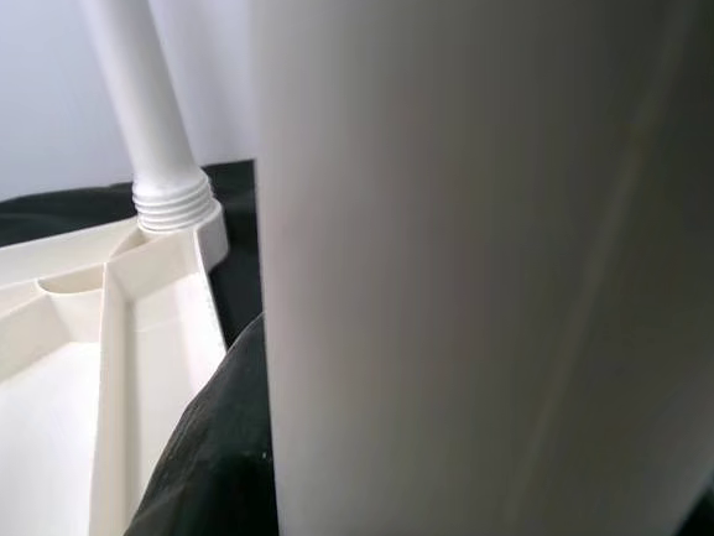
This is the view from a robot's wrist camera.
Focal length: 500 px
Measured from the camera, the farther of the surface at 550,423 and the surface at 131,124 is the surface at 131,124.
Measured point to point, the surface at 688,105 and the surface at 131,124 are 15 in apart.
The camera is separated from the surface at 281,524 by 3 in.
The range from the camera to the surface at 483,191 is 2 in.
